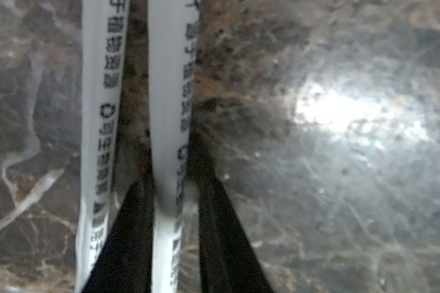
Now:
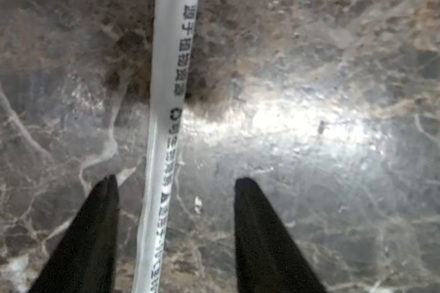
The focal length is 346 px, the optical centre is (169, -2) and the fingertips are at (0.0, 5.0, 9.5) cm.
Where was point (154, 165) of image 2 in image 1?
[86, 170]
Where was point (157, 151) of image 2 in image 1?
[89, 154]
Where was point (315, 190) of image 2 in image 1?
[284, 205]
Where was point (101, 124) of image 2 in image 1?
[19, 117]
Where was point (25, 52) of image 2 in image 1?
out of view
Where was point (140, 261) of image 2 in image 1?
[79, 274]
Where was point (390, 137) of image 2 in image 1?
[381, 144]
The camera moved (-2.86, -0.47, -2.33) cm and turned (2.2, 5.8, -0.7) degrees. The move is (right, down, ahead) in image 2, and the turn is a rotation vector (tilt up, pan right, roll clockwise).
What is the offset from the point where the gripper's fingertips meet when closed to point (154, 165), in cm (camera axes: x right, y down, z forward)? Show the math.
Same point in image 1: (86, 170)
Lens distortion: small
Without the rotation = (86, 170) rotated by (-2.2, -5.8, 0.7) degrees = (43, 191)
Shift in x = 43 - 154 = -111 px
Pixels from centre = 43 - 169 = -126 px
Depth = (focal length · move right - pixels from centre · move ahead) / shift = (346 · (-2.86) - (-126) · (-2.33)) / (-111) = (-989.56 - 293.58) / (-111) = -1283.14 / (-111) = 11.6 cm
Right of the camera ≈ -0.5 cm
Down from the camera ≈ 5.2 cm
Offset = (right, down, depth) - fingertips = (-0.5, 5.2, 11.6) - (0.0, 5.0, 9.5) = (-0.5, 0.2, 2.1) cm
Would closing now pinch that exact spot? no
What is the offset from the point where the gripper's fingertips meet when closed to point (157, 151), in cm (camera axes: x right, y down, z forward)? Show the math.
Same point in image 1: (89, 154)
Lens distortion: small
Without the rotation = (89, 154) rotated by (-2.2, -5.8, 0.7) degrees = (47, 174)
Shift in x = 47 - 157 = -110 px
Pixels from centre = 47 - 169 = -122 px
Depth = (focal length · move right - pixels from centre · move ahead) / shift = (346 · (-2.86) - (-122) · (-2.33)) / (-110) = (-989.56 - 284.26) / (-110) = -1273.82 / (-110) = 11.6 cm
Right of the camera ≈ -0.4 cm
Down from the camera ≈ 4.8 cm
Offset = (right, down, depth) - fingertips = (-0.4, 4.8, 11.6) - (0.0, 5.0, 9.5) = (-0.4, -0.2, 2.1) cm
Would closing now pinch that exact spot? no
